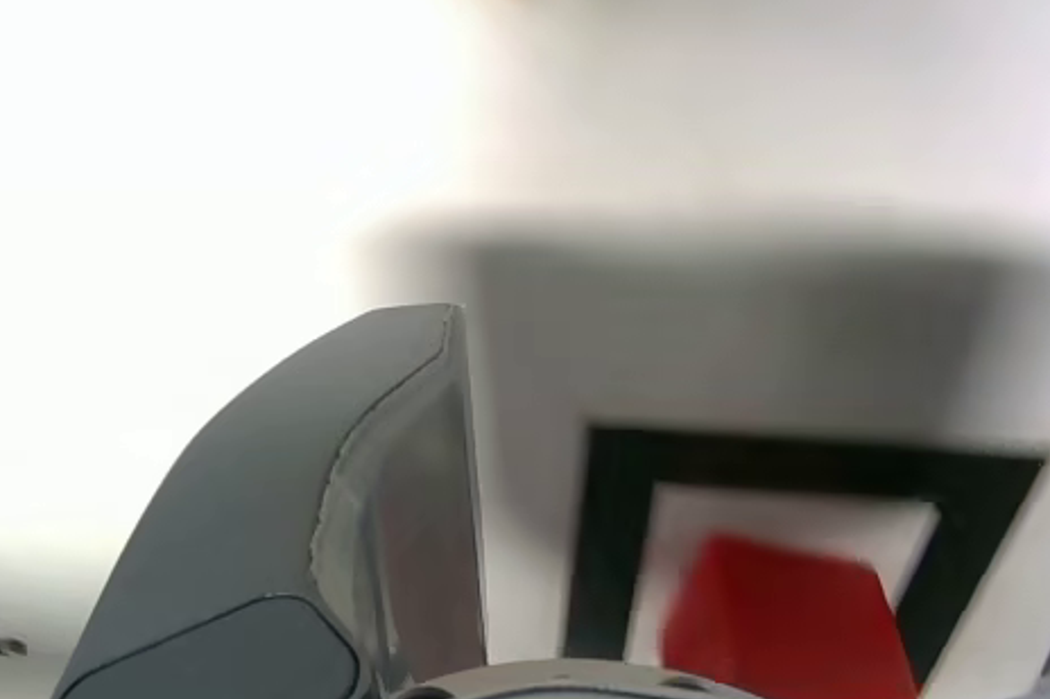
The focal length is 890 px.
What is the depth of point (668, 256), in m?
0.16
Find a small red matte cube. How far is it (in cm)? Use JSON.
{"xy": [786, 625], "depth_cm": 19.0}
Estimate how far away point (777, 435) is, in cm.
18.7
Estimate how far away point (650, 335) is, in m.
0.17
